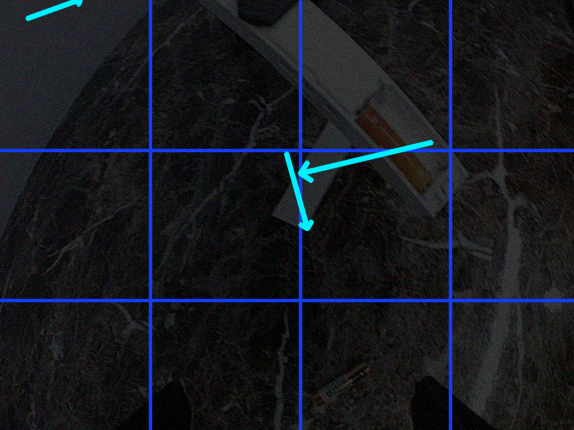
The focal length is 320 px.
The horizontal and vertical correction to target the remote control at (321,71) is 0.8 cm to the right and 9.6 cm up.
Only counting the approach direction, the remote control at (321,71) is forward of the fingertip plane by 7.3 cm.
